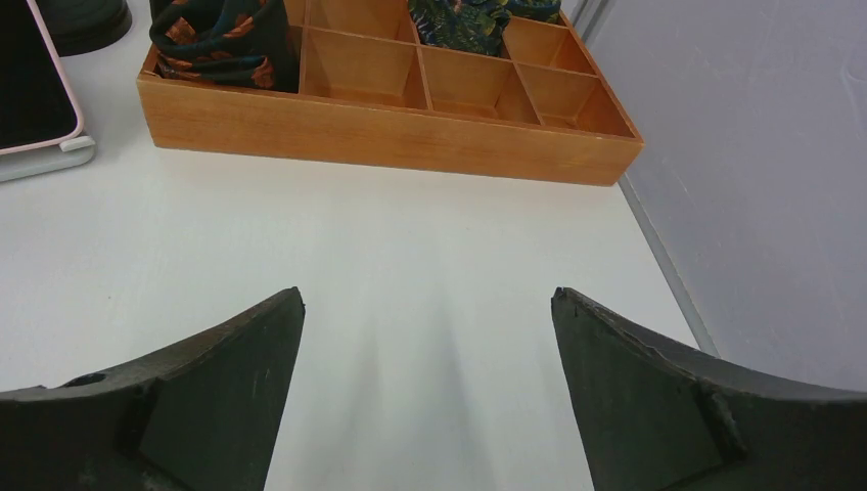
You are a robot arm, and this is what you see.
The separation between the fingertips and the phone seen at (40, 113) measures 237 mm.
